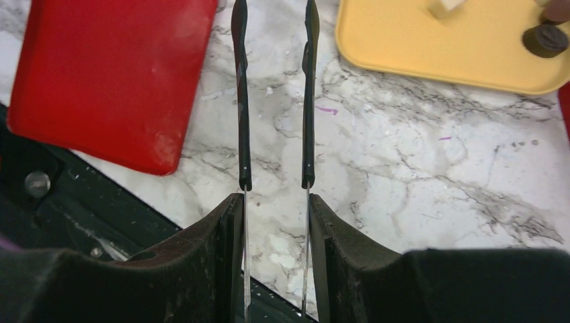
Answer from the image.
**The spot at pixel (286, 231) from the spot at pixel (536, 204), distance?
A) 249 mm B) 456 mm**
A)

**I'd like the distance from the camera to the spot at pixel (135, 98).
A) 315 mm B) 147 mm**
A)

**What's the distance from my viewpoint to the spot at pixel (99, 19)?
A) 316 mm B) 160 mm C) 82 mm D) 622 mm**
A)

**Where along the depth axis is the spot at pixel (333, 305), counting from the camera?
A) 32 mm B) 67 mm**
B)

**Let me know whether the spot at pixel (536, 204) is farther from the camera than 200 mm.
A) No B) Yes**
B)

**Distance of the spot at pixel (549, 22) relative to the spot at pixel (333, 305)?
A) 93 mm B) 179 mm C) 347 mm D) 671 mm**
C)

